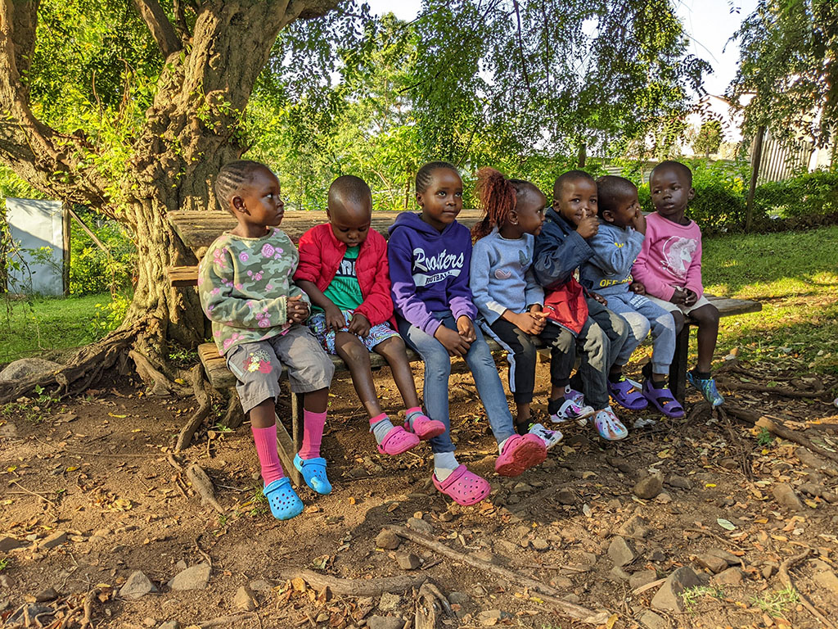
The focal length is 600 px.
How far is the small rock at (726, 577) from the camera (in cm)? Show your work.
Opposite edges: (713, 576), (743, 576)
Actual size ~ 12.1 cm
Size in the image = 743 - 713 = 30 px
Depth = focal length * actual size / size in the image = 600 * 12.1 / 30 = 242.0 cm
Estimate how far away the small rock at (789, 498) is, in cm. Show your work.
Opposite edges: (777, 483), (797, 511)
Actual size ~ 17.1 cm
Size in the image = sqrt((797 - 777)**2 + (511 - 483)**2) = 34 px
Depth = focal length * actual size / size in the image = 600 * 17.1 / 34 = 301.8 cm
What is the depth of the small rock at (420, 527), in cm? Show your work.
Opposite edges: (407, 521), (433, 531)
Actual size ~ 13.5 cm
Size in the image = sqrt((433 - 407)**2 + (531 - 521)**2) = 28 px
Depth = focal length * actual size / size in the image = 600 * 13.5 / 28 = 289.3 cm
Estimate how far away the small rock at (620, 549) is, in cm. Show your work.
Opposite edges: (612, 539), (630, 564)
Actual size ~ 13.2 cm
Size in the image = sqrt((630 - 612)**2 + (564 - 539)**2) = 31 px
Depth = focal length * actual size / size in the image = 600 * 13.2 / 31 = 255.5 cm
